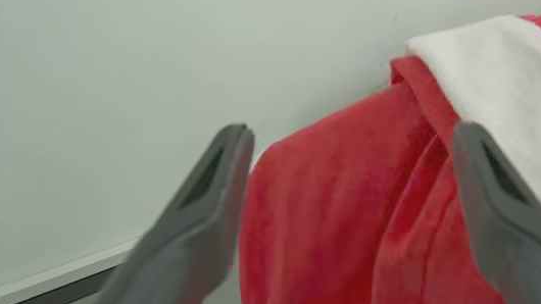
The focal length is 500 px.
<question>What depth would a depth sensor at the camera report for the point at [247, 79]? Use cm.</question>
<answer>Approximately 68.4 cm.</answer>
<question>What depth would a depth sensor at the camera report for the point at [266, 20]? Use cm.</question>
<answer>Approximately 64.5 cm.</answer>
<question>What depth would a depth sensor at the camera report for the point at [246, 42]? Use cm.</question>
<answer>Approximately 65.0 cm.</answer>
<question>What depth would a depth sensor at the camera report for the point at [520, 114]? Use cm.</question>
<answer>Approximately 12.0 cm.</answer>
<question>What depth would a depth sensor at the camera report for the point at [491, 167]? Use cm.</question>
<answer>Approximately 9.0 cm.</answer>
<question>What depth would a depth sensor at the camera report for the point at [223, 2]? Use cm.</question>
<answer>Approximately 59.8 cm.</answer>
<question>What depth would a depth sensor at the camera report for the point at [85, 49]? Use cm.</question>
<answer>Roughly 54.9 cm from the viewpoint.</answer>
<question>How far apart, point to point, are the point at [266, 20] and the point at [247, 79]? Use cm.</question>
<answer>It comes to 8.6 cm.</answer>
